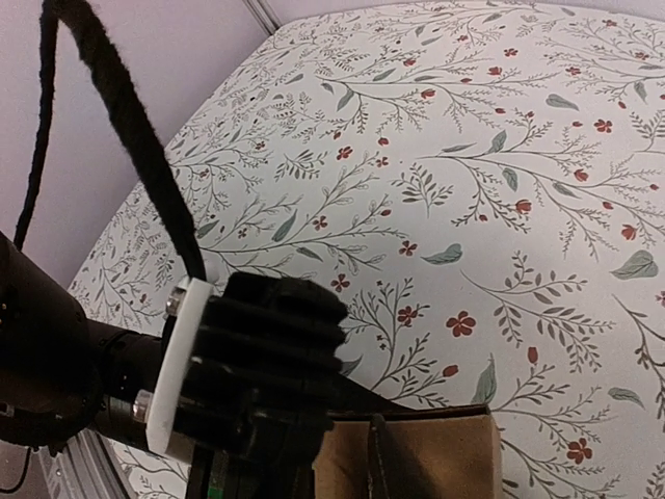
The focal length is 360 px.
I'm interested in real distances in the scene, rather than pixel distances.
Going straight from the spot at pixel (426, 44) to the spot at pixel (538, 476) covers 44cm.
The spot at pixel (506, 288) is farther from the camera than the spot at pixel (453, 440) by 11cm.
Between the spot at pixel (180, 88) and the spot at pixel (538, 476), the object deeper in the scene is the spot at pixel (180, 88).
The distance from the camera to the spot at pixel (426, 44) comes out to 37cm.
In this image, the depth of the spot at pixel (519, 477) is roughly 14cm.
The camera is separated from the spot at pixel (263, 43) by 63cm.
